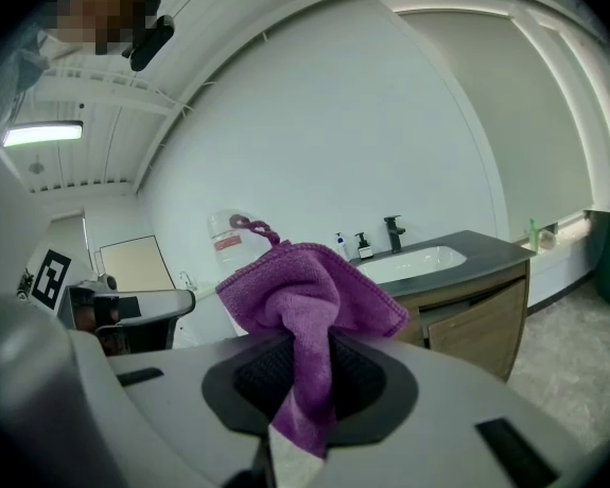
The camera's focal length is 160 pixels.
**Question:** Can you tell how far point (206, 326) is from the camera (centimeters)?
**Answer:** 134.5

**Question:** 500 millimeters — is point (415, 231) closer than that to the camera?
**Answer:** no

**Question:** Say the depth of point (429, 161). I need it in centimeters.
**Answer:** 66.1

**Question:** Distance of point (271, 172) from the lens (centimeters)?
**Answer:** 106.2

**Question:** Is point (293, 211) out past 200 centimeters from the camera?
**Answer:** no

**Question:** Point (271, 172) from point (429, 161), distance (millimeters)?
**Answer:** 974

